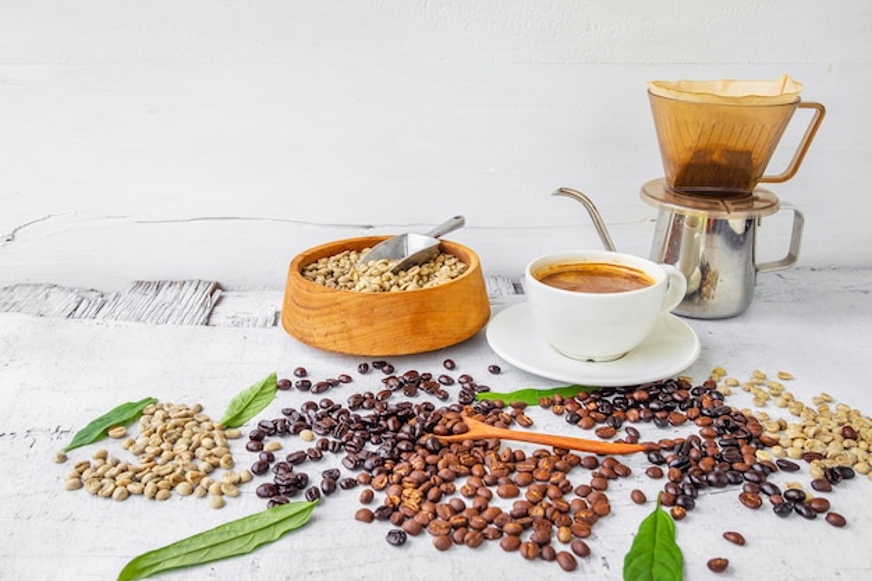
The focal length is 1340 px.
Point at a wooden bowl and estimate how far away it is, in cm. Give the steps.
Pixel: (385, 310)
Endpoints: (282, 310), (488, 307)
Size in pixels = √((488 - 282)² + (310 - 307)²) = 206 px
Actual size ≈ 14.6 cm
Depth = focal length · actual size / size in pixels = 1340 · 14.6 / 206 = 95.0 cm
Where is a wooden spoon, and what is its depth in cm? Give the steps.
Pixel: (539, 439)
Endpoints: (436, 436), (642, 450)
Size in pixels = √((642 - 436)² + (450 - 436)²) = 206 px
Actual size ≈ 13.1 cm
Depth = focal length · actual size / size in pixels = 1340 · 13.1 / 206 = 85.2 cm
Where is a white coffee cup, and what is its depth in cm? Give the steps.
Pixel: (601, 308)
Endpoints: (532, 308), (683, 297)
Size in pixels = √((683 - 532)² + (308 - 297)²) = 151 px
Actual size ≈ 10.3 cm
Depth = focal length · actual size / size in pixels = 1340 · 10.3 / 151 = 91.4 cm
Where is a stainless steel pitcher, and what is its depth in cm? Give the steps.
Pixel: (709, 245)
Endpoints: (553, 192), (790, 265)
Size in pixels = √((790 - 553)² + (265 - 192)²) = 248 px
Actual size ≈ 18.7 cm
Depth = focal length · actual size / size in pixels = 1340 · 18.7 / 248 = 101.0 cm
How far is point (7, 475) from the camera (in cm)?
81.7
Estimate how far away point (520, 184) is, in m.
1.10
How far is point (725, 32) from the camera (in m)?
1.06
